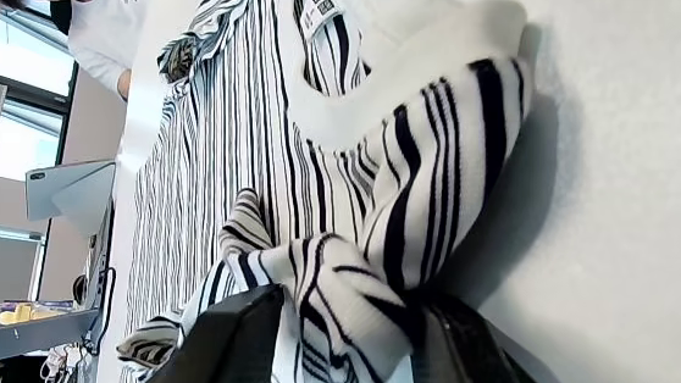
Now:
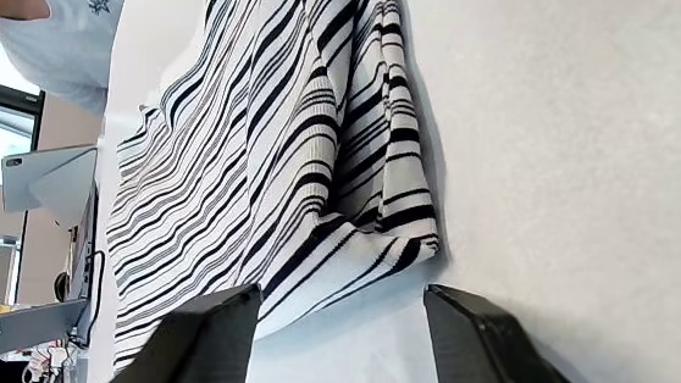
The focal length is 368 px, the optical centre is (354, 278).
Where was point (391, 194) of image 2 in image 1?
moved
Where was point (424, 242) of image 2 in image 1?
moved
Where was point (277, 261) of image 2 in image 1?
hidden
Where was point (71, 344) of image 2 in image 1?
[84, 349]
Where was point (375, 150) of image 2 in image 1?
moved
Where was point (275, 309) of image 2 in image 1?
out of view
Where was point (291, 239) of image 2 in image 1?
hidden
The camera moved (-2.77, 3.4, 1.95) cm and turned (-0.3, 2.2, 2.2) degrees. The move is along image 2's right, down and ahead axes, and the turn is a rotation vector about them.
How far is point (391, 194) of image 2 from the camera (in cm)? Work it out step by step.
In image 1: it moved, so can't triangulate
Depth ~ 11.4 cm
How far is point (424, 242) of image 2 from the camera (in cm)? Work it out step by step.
In image 1: it moved, so can't triangulate
Depth ~ 10.8 cm
